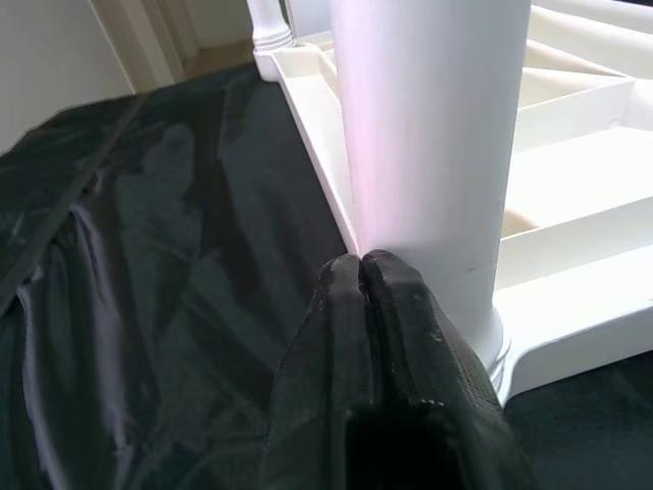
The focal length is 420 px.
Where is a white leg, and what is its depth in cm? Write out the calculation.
Position in the image: (270, 35)
Edge pixels: (253, 41), (292, 36)
Span in the image = √((292 - 253)² + (41 - 36)²) = 39 px
True span ≈ 4.8 cm
Depth = focal length × true span / span in the image = 420 × 4.8 / 39 = 51.7 cm
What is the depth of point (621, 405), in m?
0.147
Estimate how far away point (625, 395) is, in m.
0.148
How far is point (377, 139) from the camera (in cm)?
8.6
